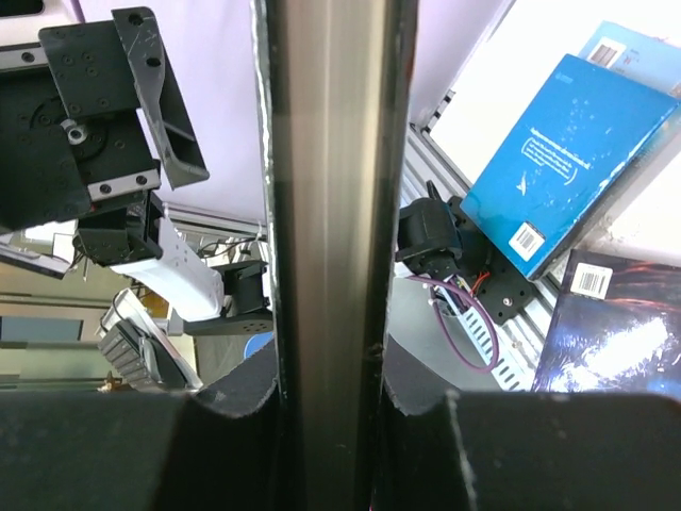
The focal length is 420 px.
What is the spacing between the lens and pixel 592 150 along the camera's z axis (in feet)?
1.407

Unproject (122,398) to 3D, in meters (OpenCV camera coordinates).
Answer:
(-0.021, 0.014, 0.040)

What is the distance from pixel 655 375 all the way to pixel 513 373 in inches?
6.34

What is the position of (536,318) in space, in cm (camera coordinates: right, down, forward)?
(23.8, 7.4, 49.6)

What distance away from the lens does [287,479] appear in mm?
82

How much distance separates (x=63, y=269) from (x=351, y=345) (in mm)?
689

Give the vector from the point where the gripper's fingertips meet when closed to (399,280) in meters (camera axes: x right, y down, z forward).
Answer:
(0.106, 0.020, 0.562)

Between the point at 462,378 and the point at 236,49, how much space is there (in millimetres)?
619

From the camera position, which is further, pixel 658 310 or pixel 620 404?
pixel 658 310

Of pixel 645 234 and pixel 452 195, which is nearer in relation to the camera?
pixel 645 234

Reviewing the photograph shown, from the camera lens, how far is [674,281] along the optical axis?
0.371 m

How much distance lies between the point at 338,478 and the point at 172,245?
15.75 inches

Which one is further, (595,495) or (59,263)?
(59,263)

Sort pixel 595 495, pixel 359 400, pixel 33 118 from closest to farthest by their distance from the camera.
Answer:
pixel 595 495
pixel 359 400
pixel 33 118

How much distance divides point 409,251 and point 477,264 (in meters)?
0.118

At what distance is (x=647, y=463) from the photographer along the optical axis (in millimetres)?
30

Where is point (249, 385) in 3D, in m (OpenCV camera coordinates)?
(-0.018, 0.026, 0.083)

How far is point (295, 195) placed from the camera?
56 mm

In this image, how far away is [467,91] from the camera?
2.112 feet

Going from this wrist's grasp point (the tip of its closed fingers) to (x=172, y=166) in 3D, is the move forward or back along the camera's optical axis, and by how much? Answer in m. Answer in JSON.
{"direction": "forward", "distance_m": 0.064}

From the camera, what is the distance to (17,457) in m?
0.031

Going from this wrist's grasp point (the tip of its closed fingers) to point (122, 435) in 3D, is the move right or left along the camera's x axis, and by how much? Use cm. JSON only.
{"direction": "left", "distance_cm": 1.7}

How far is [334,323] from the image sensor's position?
65mm

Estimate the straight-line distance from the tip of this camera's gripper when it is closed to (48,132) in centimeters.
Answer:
19.4

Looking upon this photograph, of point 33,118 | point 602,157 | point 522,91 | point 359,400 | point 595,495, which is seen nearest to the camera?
point 595,495

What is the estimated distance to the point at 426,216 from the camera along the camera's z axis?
1.594 feet

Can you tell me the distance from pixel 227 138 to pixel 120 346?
1.180 ft
